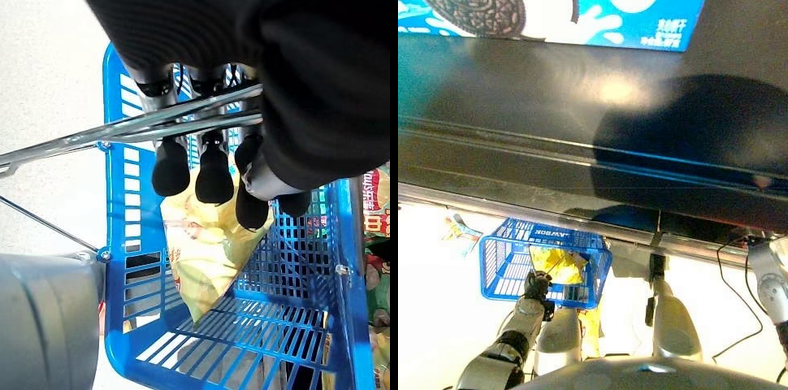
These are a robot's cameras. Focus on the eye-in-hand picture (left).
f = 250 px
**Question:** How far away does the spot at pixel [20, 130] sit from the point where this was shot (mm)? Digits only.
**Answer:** 542

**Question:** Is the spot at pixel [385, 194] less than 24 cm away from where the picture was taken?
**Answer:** No

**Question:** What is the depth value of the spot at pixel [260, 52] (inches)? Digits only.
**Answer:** 2.4

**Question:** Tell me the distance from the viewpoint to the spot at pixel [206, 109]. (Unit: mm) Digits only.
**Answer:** 110

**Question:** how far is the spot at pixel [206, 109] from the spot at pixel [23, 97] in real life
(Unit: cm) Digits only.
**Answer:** 58.9

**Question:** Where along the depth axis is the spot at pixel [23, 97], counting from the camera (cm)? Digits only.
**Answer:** 55.5

